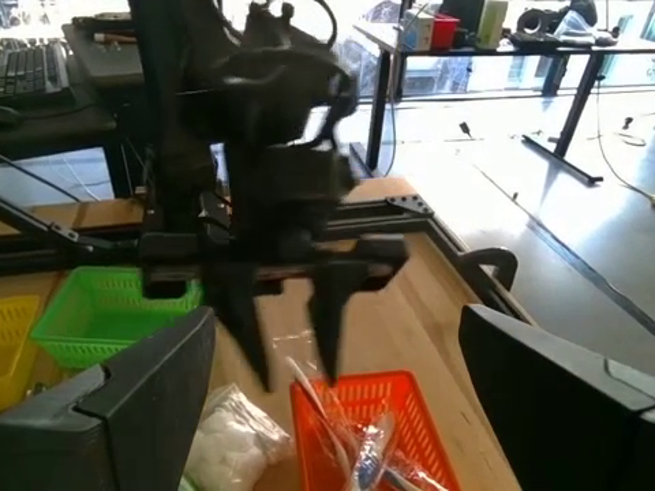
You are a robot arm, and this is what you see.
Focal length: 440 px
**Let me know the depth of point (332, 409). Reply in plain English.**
Around 366 millimetres.

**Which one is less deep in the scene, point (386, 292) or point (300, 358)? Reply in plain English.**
Point (300, 358).

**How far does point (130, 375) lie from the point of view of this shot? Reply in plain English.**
66 millimetres from the camera.

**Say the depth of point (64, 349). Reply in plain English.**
About 413 millimetres from the camera.

